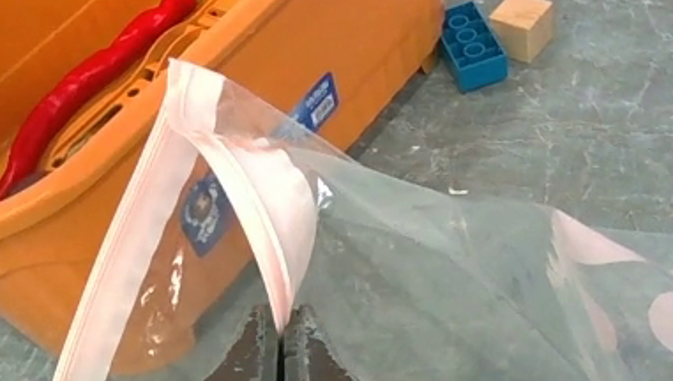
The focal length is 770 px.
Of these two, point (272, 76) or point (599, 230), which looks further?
point (599, 230)

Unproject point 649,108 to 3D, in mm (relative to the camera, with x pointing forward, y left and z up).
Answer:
(464, -183, 48)

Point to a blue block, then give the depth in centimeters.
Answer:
(470,46), 50.0 centimeters

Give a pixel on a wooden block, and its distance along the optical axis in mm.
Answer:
[520, 25], 492 mm

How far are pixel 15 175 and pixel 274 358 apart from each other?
0.442 m

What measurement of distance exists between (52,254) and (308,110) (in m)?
0.158

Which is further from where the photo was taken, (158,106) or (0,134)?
(0,134)

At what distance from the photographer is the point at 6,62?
0.527 metres

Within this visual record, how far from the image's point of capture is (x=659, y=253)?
398mm

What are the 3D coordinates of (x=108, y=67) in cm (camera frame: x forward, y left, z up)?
(55.3, 16.7, 8.9)

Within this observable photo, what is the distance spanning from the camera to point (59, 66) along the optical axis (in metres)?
0.556

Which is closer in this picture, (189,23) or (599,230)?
(599,230)

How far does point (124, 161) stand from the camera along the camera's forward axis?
1.011 feet

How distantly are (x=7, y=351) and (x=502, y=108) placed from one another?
34.2 cm

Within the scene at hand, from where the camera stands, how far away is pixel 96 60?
55.3 centimetres

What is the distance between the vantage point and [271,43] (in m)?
0.356

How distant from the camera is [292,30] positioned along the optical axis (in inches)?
14.38

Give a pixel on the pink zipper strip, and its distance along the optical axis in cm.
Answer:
[244, 187], 14.6 cm

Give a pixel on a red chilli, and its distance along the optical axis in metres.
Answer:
[94,73], 0.548 metres

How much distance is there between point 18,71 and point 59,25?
0.046 meters

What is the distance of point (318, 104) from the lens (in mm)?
415
